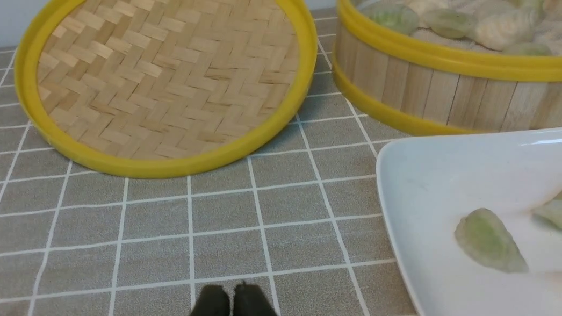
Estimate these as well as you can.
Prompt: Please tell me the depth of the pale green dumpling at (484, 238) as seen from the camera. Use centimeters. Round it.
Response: It's about 28 centimeters away.

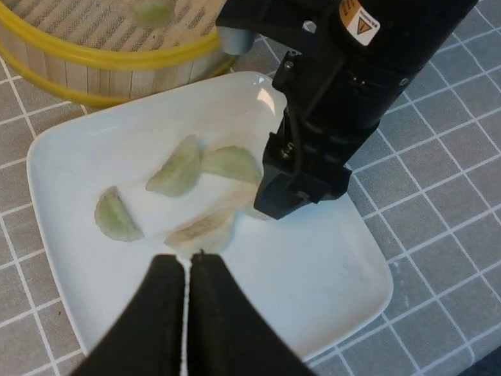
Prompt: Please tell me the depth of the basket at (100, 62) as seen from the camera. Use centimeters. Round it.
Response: It's about 44 centimeters away.

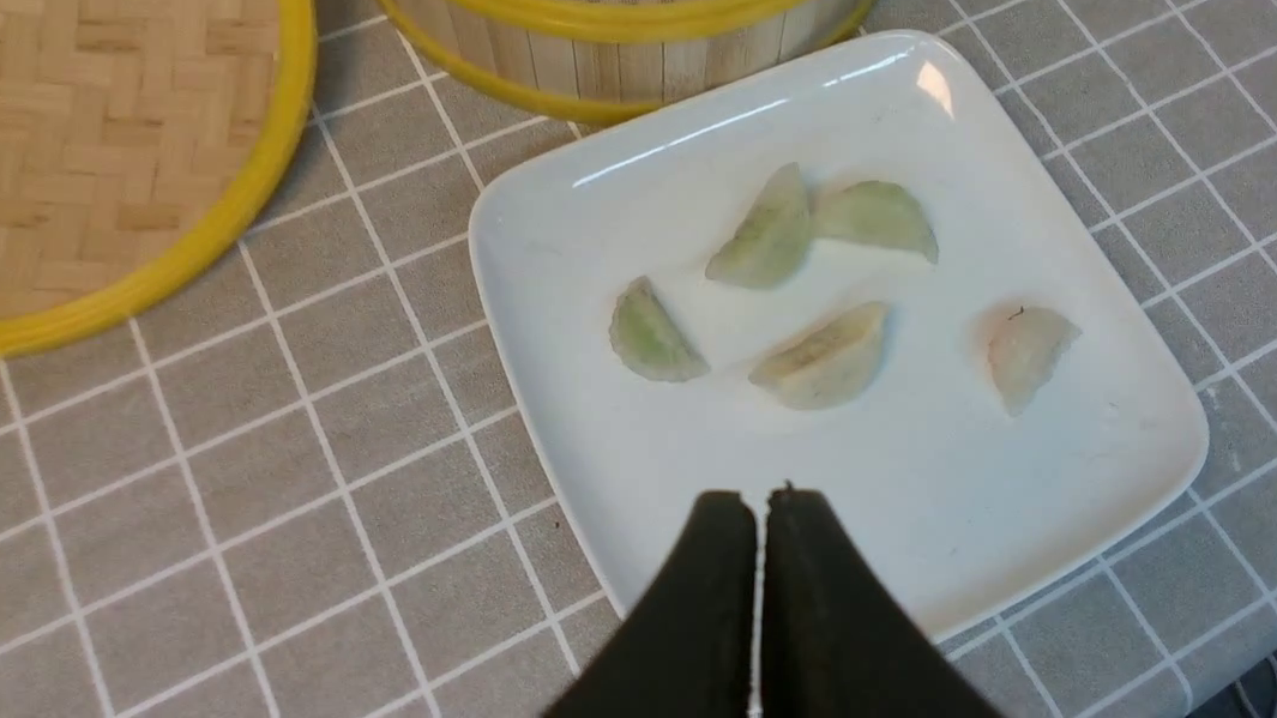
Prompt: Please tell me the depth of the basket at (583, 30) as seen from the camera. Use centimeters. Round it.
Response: It's about 41 centimeters away.

